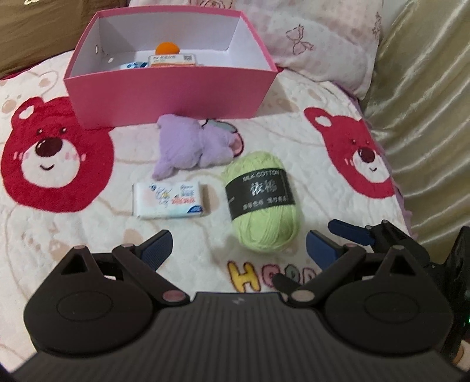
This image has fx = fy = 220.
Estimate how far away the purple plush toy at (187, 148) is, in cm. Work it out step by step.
True size ≈ 9.9 cm
Endpoints: (159, 146), (233, 152)
Apparent size = √((233 - 159)² + (152 - 146)²) = 74 px
Distance = focal length × true size / apparent size = 220 × 9.9 / 74 = 29.4 cm
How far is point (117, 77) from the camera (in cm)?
20.9
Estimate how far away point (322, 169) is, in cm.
35.4
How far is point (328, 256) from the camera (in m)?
0.104
